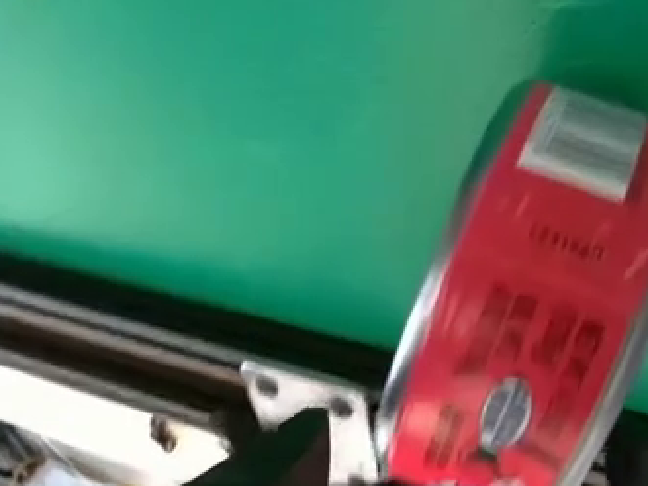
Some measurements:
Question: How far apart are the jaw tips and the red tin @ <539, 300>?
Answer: Approximately 3.2 cm.

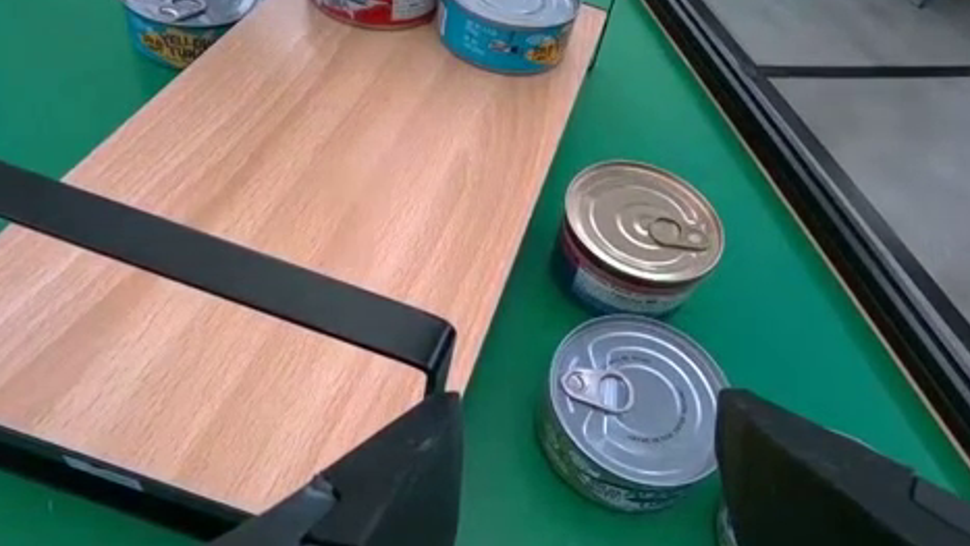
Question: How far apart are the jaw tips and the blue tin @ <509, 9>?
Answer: Approximately 34.4 cm.

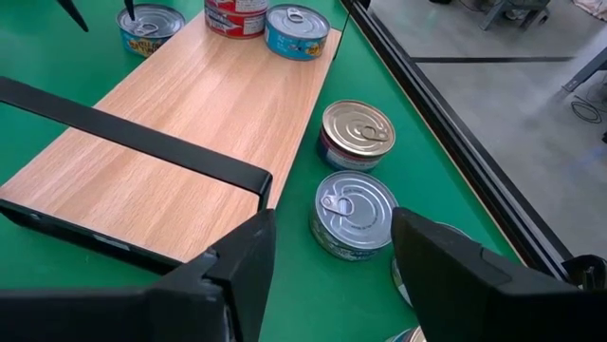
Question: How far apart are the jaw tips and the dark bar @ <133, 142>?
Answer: Approximately 8.2 cm.

